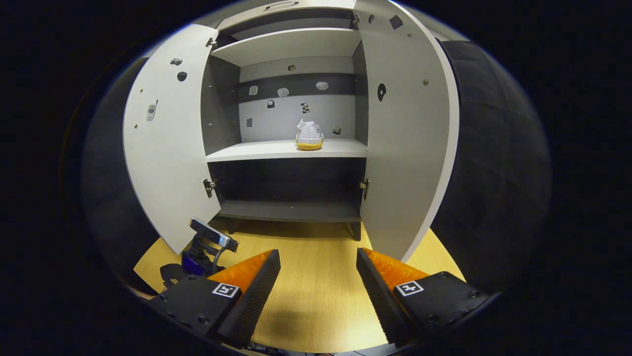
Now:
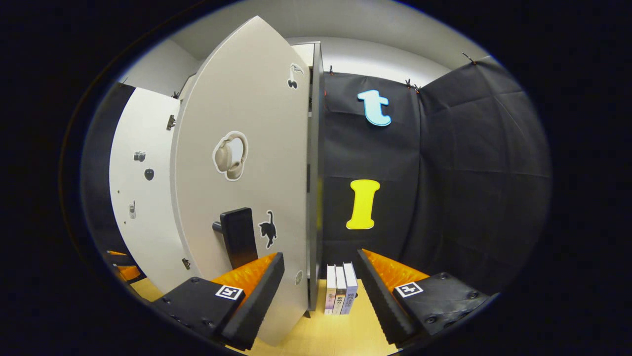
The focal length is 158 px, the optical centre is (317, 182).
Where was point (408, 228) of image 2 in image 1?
hidden
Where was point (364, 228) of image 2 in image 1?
hidden
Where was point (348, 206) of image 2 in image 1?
hidden
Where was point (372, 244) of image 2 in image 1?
hidden
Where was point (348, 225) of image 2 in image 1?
hidden
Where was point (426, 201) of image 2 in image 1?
hidden
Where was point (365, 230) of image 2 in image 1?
hidden
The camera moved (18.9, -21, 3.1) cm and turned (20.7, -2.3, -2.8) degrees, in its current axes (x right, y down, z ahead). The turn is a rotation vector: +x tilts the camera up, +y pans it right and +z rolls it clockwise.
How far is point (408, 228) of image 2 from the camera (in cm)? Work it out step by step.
Same point in image 1: hidden, so can't triangulate
Depth ≈ 77.9 cm
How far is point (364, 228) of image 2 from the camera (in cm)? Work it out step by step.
Same point in image 1: hidden, so can't triangulate
Depth ≈ 77.6 cm
